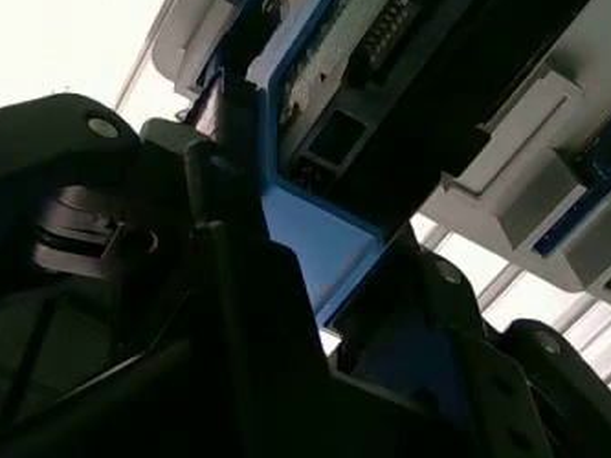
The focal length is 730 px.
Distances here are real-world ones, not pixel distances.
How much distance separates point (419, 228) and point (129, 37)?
139mm

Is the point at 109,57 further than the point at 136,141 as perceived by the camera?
Yes

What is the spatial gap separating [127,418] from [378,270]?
72mm

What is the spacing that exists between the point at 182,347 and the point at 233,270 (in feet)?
0.037

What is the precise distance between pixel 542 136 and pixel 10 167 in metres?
0.216

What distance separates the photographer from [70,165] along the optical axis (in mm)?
99

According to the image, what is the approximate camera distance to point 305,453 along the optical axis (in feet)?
0.240

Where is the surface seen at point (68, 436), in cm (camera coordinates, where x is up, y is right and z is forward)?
(-2.1, -2.3, 7.1)

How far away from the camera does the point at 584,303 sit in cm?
33.6

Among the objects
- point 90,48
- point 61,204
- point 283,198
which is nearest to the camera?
point 61,204

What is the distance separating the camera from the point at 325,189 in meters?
0.131

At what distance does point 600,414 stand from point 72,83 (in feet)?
0.711

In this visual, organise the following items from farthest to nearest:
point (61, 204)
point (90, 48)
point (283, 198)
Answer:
point (90, 48), point (283, 198), point (61, 204)

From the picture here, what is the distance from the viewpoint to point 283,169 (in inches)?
5.16

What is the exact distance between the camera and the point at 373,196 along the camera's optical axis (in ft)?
0.428

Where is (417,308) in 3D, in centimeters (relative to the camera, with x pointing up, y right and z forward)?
(-1.3, 1.8, 12.4)

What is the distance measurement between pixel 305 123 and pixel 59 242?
0.158ft

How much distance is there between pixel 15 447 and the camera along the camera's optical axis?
0.223ft

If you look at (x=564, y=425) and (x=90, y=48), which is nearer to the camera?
(x=564, y=425)

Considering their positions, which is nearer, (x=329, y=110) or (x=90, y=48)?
(x=329, y=110)

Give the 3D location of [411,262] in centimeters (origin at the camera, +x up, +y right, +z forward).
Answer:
(-0.6, 1.9, 13.3)

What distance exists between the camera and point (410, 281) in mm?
130

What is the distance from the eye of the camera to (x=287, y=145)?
0.134m
